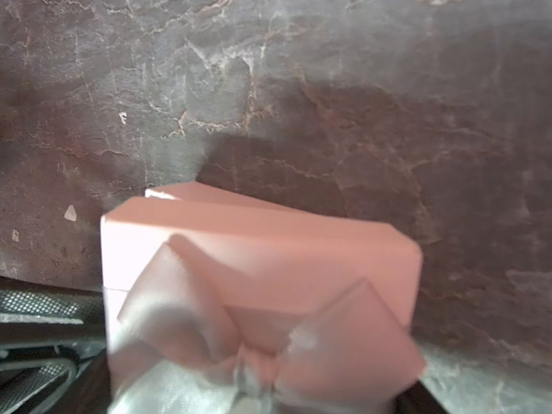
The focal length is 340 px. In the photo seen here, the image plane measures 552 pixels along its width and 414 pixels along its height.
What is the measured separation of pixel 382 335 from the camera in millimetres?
75

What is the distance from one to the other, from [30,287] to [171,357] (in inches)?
3.52

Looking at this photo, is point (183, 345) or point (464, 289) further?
point (464, 289)

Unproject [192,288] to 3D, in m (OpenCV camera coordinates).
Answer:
(-0.019, 0.016, 0.075)

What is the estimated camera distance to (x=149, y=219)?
0.080 metres

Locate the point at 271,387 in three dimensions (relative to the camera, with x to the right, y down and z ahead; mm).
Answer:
(-2, 36, 78)

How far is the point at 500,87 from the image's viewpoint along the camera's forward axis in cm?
11.2

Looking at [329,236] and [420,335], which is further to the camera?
[420,335]

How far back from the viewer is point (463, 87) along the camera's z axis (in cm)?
11.5

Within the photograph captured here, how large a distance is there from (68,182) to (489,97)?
187mm

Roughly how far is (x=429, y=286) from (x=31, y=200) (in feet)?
0.656

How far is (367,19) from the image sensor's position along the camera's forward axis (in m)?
0.119

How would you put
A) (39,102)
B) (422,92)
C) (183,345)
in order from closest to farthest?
(183,345), (422,92), (39,102)

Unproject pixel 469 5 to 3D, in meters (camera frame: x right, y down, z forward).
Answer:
(0.060, -0.060, 0.111)

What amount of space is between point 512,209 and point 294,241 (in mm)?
79

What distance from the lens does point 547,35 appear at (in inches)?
4.21

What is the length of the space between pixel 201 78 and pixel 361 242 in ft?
0.323

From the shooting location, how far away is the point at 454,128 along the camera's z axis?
11.7 centimetres

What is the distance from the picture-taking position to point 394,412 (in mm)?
85

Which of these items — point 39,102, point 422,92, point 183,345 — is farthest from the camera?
point 39,102

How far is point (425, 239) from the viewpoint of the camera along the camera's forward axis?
125mm

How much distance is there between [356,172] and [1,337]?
12.7 cm

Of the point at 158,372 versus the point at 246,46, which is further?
the point at 246,46
